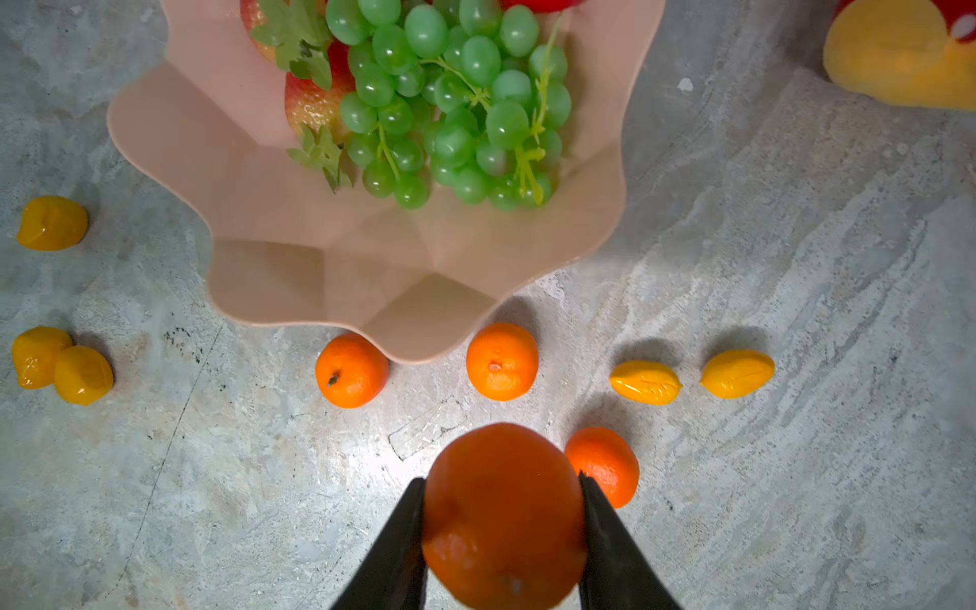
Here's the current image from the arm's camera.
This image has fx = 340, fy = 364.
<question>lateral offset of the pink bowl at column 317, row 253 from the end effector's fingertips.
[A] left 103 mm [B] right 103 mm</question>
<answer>A</answer>
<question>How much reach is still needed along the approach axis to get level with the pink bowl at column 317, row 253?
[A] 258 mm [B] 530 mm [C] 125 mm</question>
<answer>C</answer>
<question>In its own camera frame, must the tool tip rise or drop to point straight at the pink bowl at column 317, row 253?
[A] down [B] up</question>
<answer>B</answer>
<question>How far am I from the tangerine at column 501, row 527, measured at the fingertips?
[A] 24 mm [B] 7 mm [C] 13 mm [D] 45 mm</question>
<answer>A</answer>
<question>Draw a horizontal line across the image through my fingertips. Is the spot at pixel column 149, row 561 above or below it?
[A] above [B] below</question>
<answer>B</answer>
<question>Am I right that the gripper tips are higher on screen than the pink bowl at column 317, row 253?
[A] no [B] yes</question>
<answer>A</answer>
